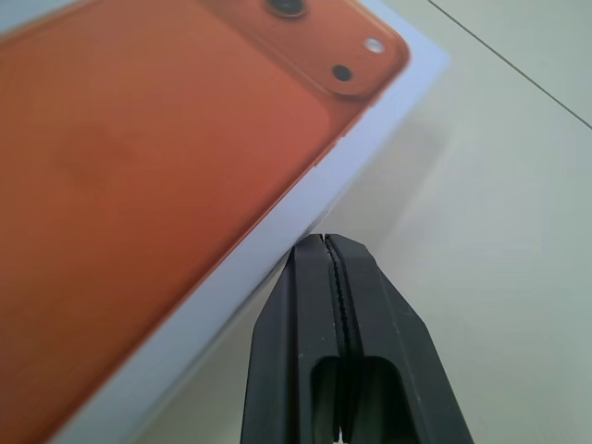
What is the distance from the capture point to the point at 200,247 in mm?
86

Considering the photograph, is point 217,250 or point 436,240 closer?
point 217,250

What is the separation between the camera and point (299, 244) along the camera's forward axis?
0.083 meters

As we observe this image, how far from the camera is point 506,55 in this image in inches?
8.27

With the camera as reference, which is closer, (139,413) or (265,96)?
(139,413)

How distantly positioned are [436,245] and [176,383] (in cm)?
11.1

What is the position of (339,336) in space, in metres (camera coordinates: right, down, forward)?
(0.008, 0.019, 0.062)

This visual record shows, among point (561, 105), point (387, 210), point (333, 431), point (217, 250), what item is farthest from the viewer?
point (561, 105)

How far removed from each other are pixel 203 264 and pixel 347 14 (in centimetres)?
9.4

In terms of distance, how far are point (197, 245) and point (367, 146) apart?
0.171ft

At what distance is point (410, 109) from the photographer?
0.110 meters

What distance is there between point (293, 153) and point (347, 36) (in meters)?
0.047

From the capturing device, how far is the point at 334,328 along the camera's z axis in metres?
0.061

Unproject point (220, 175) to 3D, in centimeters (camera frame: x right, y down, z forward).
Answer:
(-1.8, -1.2, 9.3)

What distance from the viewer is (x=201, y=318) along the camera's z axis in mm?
77

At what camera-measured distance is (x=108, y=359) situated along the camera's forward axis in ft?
0.238

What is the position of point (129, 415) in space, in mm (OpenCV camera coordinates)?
(-31, 38, 70)

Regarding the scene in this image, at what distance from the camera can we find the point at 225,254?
8.4cm

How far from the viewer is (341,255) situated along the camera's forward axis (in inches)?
3.03

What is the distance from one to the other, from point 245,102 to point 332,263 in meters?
0.053

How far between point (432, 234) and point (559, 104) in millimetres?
128

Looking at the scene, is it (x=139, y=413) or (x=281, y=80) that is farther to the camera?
(x=281, y=80)

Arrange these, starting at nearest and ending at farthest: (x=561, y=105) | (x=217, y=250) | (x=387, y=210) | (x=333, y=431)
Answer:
(x=333, y=431)
(x=217, y=250)
(x=387, y=210)
(x=561, y=105)
